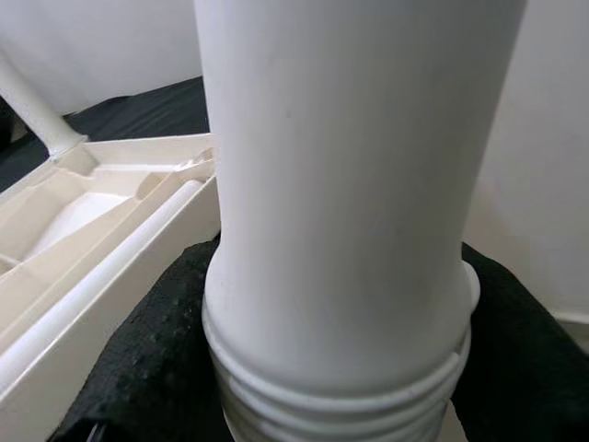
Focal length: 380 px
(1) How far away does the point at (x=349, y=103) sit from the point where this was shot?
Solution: 51 millimetres
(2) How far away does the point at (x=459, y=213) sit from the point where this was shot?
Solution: 64 millimetres
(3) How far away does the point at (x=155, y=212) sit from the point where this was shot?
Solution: 237 millimetres
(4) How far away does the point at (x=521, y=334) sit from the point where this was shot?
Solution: 60 millimetres
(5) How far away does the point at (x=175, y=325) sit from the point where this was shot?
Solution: 61 millimetres
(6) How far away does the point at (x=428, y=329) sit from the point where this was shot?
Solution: 60 millimetres
